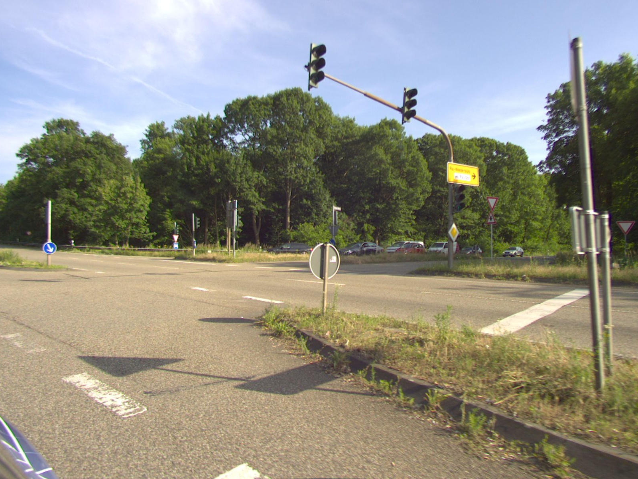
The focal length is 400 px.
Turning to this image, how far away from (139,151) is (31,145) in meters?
16.7

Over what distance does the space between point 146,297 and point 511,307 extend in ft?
28.8

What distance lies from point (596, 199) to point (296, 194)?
43676 mm

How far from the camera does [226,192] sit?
5935 centimetres

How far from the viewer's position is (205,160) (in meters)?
54.5

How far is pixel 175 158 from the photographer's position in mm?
68954

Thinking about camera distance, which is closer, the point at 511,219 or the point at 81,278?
the point at 81,278

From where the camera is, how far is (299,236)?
56.8 metres

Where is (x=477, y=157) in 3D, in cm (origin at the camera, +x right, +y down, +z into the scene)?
(2743, -1372, 6791)

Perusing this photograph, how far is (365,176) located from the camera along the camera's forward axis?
214 ft

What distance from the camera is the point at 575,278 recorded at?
41.4 ft

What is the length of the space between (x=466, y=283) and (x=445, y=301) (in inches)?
158

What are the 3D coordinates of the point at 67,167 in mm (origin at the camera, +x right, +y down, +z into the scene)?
(-43030, -11986, 69153)

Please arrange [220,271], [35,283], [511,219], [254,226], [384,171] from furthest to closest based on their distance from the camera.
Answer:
1. [511,219]
2. [254,226]
3. [384,171]
4. [220,271]
5. [35,283]

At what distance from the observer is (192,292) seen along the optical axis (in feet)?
37.3

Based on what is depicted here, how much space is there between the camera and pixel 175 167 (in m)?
69.1

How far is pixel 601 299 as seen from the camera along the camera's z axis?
897 cm

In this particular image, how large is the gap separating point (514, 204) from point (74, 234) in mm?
77621

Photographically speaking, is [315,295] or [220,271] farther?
[220,271]

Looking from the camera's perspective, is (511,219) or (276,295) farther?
(511,219)

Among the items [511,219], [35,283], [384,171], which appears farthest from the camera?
[511,219]

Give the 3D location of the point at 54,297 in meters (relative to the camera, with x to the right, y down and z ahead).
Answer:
(-6.92, 1.49, 10.59)

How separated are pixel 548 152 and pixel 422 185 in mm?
25428
